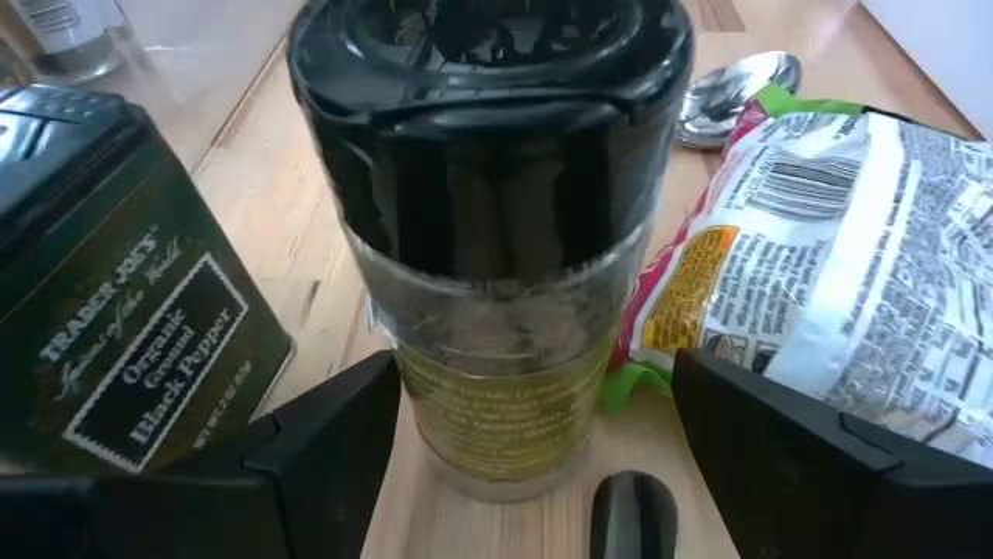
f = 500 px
> right or left: where does the black cap at <497, 233> have to go to get to the dark black pepper tin at <126, 295>?
Left
> To get the black cap at <497, 233> over to the dark black pepper tin at <126, 295>, would it have to move closer to the camera or farther from the camera?
Farther
